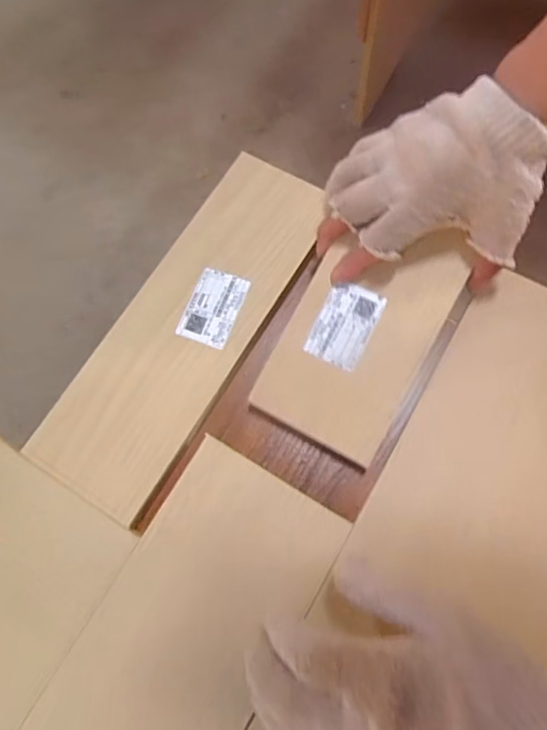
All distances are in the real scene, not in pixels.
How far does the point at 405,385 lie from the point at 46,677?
0.999 feet

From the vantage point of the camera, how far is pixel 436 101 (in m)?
0.352

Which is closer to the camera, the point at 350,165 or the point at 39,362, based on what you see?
the point at 350,165

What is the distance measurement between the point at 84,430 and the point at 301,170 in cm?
92.9

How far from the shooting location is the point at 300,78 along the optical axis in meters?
1.137

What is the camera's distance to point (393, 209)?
35.2 cm

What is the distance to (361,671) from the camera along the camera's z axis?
0.255m

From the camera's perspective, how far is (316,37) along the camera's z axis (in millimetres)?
1152

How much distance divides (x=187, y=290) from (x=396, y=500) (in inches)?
8.68

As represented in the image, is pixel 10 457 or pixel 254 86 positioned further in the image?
pixel 254 86

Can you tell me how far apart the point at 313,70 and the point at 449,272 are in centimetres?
96.8

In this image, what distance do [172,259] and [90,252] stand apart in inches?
31.96

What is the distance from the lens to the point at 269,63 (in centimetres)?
115.4

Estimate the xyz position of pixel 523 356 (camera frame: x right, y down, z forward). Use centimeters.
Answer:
(18.3, -0.7, 38.0)

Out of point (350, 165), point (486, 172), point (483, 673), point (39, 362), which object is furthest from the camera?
point (39, 362)

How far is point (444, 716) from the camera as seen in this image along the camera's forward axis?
0.779ft

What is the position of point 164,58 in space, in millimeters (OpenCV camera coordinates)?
(-264, -746, 1244)

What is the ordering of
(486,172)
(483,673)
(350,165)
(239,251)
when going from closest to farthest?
1. (483,673)
2. (486,172)
3. (350,165)
4. (239,251)

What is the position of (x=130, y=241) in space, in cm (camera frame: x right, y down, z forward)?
(-30.8, -26.6, 111.5)

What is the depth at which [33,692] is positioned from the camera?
0.339m

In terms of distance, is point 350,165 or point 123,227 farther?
point 123,227

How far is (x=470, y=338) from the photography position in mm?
383

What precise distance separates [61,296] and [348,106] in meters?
0.754
